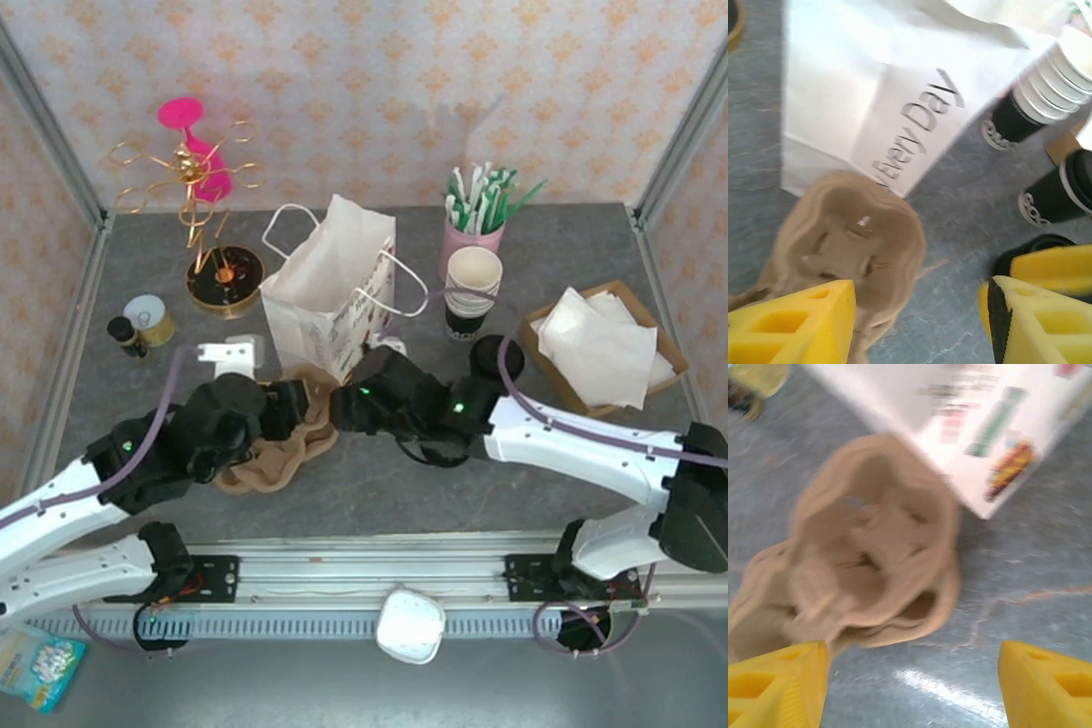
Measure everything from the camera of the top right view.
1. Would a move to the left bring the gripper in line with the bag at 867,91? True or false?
True
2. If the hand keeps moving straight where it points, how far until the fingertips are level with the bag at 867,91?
Approx. 0.110 m.
